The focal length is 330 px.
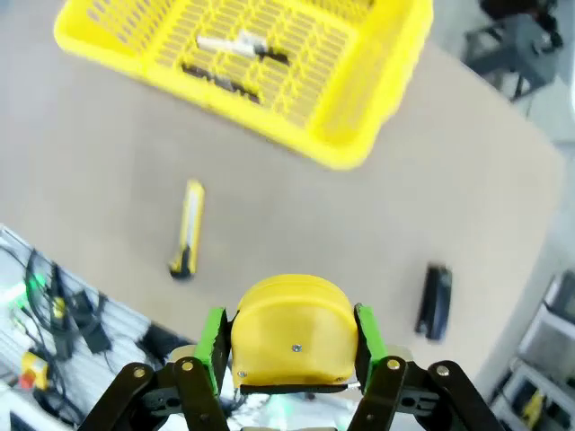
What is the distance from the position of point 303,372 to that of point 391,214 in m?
0.387

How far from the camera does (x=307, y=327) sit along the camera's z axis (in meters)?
0.120

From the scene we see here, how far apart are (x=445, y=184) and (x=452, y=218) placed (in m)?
0.057

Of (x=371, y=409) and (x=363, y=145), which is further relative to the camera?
(x=363, y=145)

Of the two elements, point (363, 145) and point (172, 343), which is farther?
point (172, 343)

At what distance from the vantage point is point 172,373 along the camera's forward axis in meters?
0.095

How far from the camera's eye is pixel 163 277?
1.543 feet

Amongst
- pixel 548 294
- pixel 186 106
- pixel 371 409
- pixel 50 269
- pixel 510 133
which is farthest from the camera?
pixel 548 294

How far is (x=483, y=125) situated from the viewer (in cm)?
46.1

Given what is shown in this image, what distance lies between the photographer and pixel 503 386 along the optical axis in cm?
156.2

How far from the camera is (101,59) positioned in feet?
0.804

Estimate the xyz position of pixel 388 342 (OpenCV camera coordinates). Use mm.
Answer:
(169, 199, 504)

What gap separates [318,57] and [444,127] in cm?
22.2

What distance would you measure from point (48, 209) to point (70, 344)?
363 millimetres

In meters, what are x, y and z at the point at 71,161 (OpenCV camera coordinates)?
(-0.346, -0.100, 0.436)

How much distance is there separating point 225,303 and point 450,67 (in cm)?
52.2

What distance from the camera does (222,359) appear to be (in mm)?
122

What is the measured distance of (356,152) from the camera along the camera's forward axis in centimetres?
26.6

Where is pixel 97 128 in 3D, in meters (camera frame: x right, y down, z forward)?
(-0.295, -0.147, 0.432)

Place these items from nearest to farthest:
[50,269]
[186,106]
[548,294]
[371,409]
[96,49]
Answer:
1. [371,409]
2. [96,49]
3. [186,106]
4. [50,269]
5. [548,294]

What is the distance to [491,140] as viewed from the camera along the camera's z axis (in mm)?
465

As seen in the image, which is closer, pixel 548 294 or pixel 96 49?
pixel 96 49

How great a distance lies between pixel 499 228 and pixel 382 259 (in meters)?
0.230
